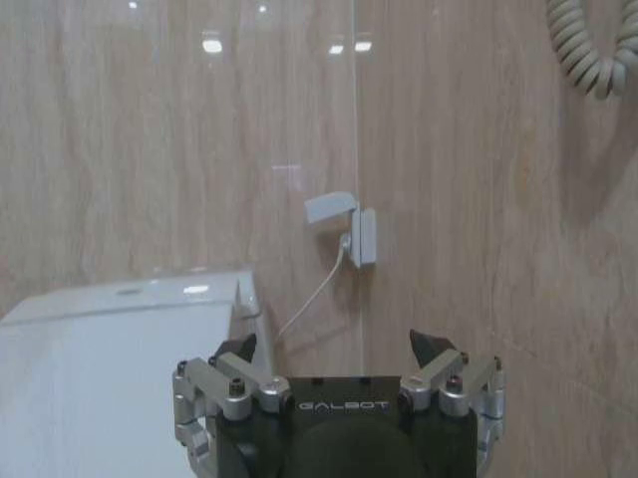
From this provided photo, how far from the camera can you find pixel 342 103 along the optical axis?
2.636 ft

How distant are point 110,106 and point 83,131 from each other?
77mm

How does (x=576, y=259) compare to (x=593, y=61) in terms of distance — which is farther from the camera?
(x=576, y=259)

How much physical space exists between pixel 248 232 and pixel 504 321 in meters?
0.597

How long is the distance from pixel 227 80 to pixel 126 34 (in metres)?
0.255

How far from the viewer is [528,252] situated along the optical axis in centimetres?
29.1

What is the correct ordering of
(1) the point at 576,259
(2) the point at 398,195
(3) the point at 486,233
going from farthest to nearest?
(2) the point at 398,195, (3) the point at 486,233, (1) the point at 576,259

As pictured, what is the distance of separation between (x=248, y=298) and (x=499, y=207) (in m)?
0.466

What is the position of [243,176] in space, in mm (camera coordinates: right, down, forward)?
(-192, -120, 786)

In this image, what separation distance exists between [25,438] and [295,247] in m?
0.542

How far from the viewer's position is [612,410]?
21.8cm

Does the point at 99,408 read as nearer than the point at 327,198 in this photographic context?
Yes

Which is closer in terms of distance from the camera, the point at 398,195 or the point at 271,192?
the point at 398,195

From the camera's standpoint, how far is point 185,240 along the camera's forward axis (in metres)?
0.776

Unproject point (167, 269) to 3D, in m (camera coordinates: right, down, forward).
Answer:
(-0.378, 0.050, 0.781)

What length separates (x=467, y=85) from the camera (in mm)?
378

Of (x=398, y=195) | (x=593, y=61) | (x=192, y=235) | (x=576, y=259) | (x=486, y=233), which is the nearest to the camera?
(x=593, y=61)

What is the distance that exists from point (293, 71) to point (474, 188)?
0.563 metres

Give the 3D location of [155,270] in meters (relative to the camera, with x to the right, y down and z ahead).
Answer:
(-0.407, 0.052, 0.776)

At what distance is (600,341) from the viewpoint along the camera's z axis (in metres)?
0.224

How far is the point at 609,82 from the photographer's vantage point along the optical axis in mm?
179

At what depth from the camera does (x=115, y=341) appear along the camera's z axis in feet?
1.452

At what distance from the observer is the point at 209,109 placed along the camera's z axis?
78.0 cm
